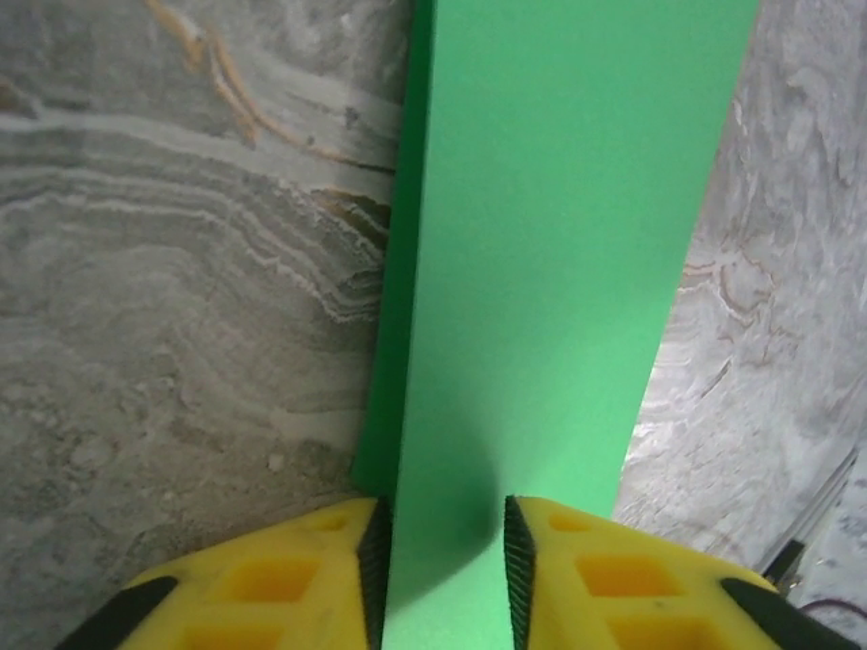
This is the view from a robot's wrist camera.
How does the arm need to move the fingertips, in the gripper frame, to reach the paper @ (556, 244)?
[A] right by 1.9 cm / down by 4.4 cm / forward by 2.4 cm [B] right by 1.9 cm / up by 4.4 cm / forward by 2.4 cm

B

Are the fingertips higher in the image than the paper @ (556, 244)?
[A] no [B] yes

A

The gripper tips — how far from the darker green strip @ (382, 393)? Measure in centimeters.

2.8 cm

